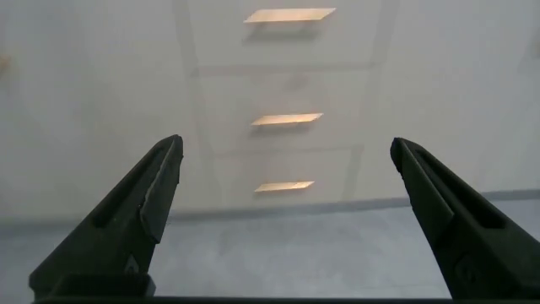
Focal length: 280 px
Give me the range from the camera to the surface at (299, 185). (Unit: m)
0.816
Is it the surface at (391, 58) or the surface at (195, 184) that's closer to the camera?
surface at (391, 58)
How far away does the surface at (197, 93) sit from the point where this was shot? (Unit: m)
0.626
